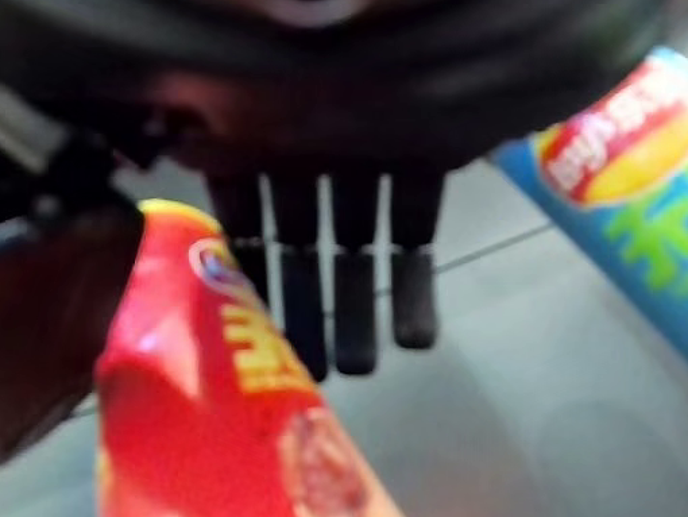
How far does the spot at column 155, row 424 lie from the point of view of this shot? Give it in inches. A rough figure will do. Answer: 3 in
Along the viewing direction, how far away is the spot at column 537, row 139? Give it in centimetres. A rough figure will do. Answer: 15 cm
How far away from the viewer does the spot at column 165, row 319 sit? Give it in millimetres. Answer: 83 mm
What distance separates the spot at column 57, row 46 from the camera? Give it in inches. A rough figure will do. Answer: 2 in
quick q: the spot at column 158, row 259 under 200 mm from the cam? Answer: Yes
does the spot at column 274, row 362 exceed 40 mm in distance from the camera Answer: Yes
